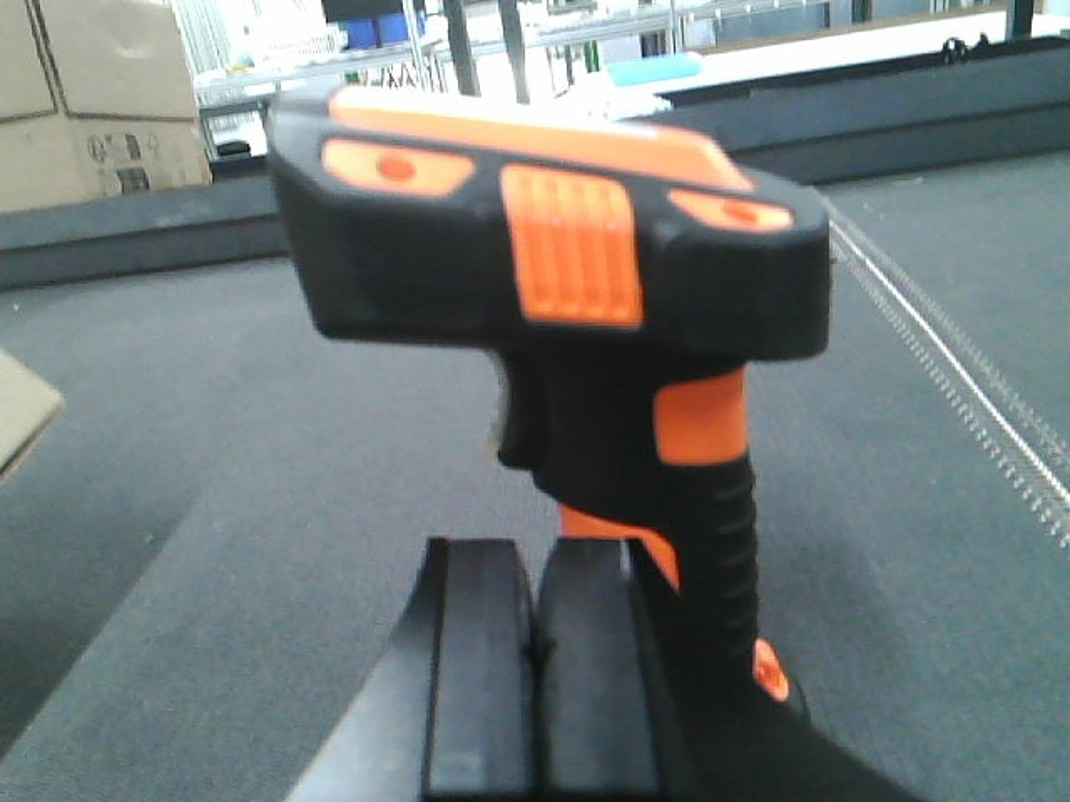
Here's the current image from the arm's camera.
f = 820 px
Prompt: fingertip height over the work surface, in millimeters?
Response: Roughly 121 mm.

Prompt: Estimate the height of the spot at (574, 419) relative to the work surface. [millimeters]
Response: Roughly 120 mm.

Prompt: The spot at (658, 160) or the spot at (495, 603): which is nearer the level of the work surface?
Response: The spot at (495, 603).

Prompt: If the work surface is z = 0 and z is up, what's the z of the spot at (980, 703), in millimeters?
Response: Roughly 0 mm.

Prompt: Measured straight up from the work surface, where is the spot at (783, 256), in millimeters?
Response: Roughly 152 mm.

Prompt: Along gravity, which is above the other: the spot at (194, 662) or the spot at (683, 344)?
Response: The spot at (683, 344).

